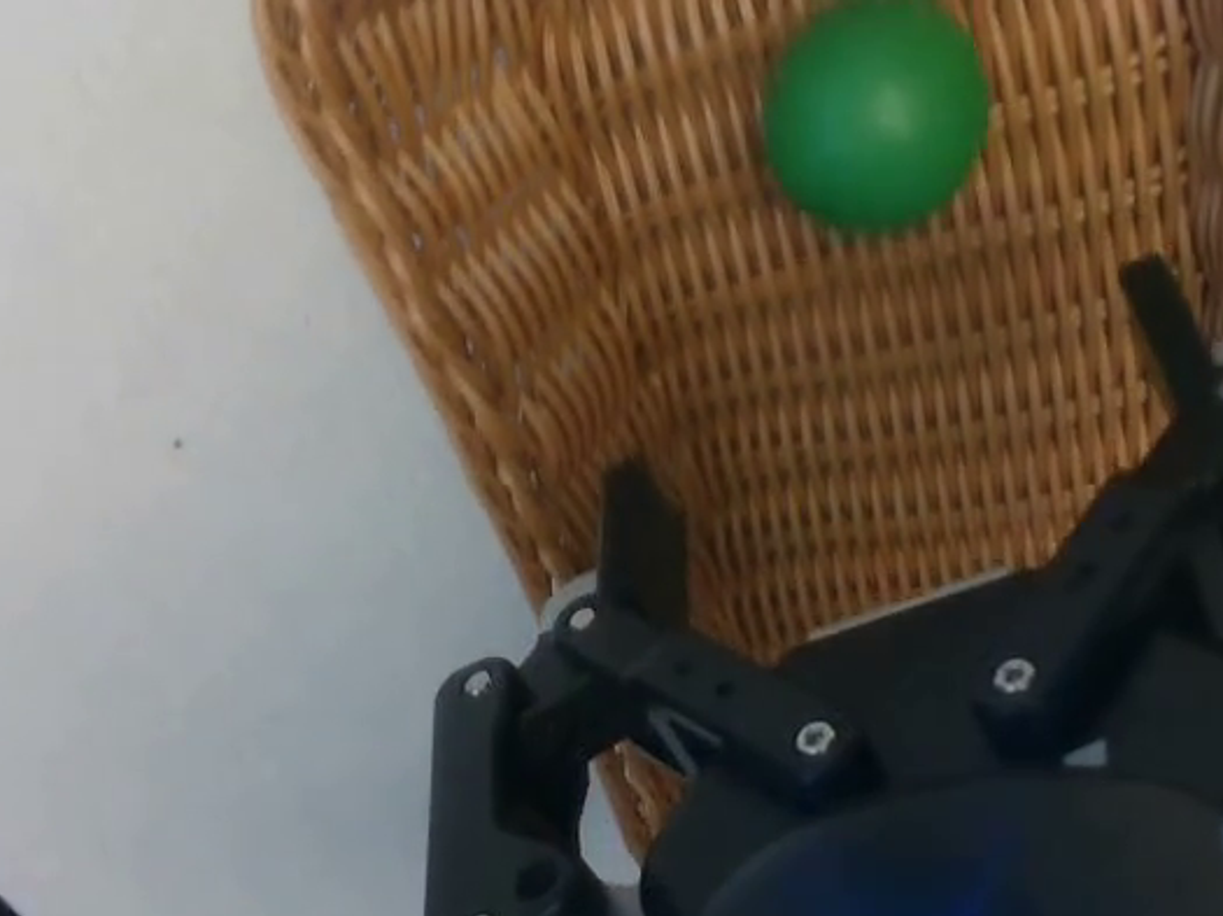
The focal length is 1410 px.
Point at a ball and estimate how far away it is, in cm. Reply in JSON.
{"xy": [874, 115], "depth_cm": 26.9}
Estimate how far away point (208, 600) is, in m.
0.422
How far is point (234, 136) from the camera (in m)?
0.328
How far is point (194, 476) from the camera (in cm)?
39.3
